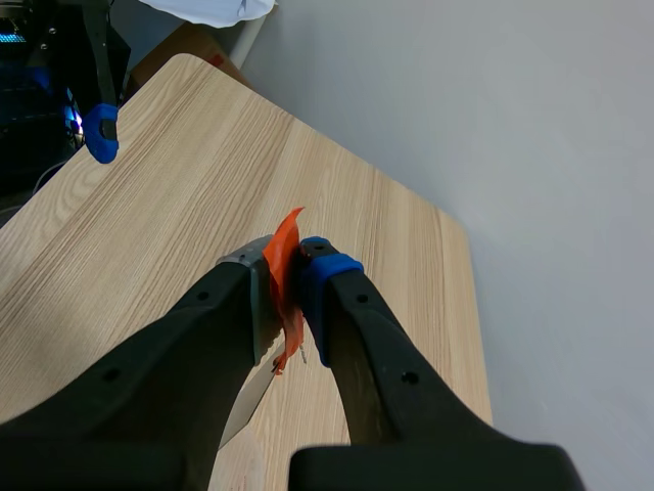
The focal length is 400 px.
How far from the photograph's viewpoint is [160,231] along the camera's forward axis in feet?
1.39

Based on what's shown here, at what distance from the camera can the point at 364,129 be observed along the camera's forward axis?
85.0cm

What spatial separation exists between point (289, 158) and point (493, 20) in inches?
15.56

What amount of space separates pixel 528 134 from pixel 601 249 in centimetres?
22.4

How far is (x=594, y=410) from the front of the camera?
0.74 metres

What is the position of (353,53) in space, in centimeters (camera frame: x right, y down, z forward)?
(4.1, -38.3, 80.6)

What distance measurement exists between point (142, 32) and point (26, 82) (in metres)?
0.31

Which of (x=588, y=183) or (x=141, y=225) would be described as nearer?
(x=141, y=225)

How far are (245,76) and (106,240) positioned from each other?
749 mm

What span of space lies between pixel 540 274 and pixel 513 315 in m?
0.10

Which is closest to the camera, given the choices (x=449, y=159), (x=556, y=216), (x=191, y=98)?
(x=191, y=98)

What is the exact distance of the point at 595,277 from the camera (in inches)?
26.46

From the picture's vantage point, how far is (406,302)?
1.887 ft

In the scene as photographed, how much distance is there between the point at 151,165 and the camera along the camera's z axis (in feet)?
1.52

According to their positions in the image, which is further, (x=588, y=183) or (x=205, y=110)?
(x=588, y=183)

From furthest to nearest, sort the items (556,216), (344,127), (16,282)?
(344,127), (556,216), (16,282)

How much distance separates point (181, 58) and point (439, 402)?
664 mm

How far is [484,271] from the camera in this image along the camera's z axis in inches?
31.03

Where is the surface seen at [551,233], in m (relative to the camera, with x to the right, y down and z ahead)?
(0.380, -0.016, 0.692)

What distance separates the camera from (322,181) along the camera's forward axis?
623 mm

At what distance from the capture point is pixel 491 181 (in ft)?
2.38

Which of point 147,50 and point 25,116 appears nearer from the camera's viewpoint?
point 25,116

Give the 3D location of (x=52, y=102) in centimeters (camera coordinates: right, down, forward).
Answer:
(-70.2, -35.1, 98.8)
